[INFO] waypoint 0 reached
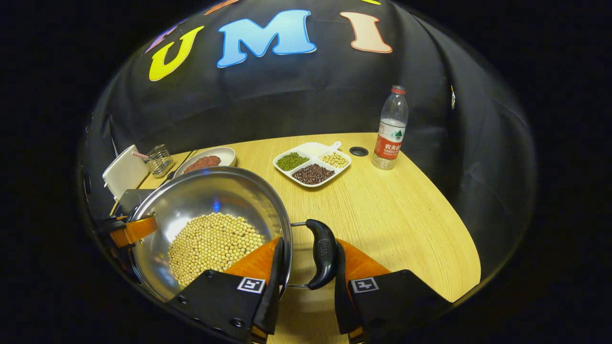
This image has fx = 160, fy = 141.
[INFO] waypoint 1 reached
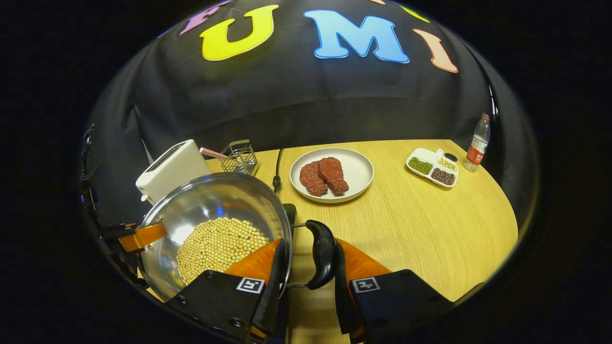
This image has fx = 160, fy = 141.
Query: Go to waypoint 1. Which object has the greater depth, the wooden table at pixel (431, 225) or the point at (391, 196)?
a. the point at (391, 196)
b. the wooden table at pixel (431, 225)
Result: a
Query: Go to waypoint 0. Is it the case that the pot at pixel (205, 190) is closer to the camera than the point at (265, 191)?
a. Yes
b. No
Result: b
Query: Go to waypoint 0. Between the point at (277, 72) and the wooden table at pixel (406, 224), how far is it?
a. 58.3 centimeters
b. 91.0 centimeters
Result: a
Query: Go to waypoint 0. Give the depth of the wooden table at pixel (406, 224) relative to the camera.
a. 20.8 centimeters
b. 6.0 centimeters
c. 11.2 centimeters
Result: a
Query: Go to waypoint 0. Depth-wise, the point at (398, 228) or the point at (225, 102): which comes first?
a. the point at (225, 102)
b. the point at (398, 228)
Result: b
